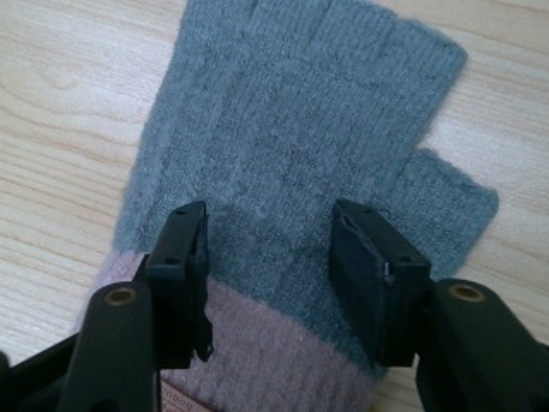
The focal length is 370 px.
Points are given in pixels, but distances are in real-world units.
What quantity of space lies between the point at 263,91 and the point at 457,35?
65mm

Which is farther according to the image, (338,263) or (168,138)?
(168,138)

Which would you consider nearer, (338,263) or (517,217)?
(338,263)

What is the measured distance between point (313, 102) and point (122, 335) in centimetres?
8.9

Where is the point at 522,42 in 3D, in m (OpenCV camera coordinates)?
(0.078, -0.052, 0.125)

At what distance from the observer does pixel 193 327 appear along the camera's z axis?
0.07m

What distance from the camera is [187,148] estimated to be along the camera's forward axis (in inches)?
4.59

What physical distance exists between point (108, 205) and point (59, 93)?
0.147ft

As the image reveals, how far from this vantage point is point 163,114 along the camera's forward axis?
0.12 metres

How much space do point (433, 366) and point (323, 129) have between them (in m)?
0.07

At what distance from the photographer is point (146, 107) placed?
0.400ft

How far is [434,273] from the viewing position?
0.10 meters

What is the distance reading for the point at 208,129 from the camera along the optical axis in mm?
117

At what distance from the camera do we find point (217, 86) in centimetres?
11.9

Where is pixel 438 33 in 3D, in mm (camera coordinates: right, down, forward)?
(52, -55, 123)

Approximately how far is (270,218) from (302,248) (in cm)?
1.7

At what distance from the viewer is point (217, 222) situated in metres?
0.10

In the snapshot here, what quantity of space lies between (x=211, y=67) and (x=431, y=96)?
0.07m

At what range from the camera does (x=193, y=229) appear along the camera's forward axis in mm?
78

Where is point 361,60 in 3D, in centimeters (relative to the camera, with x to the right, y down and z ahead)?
(2.7, -4.6, 12.0)

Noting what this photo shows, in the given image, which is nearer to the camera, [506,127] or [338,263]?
[338,263]
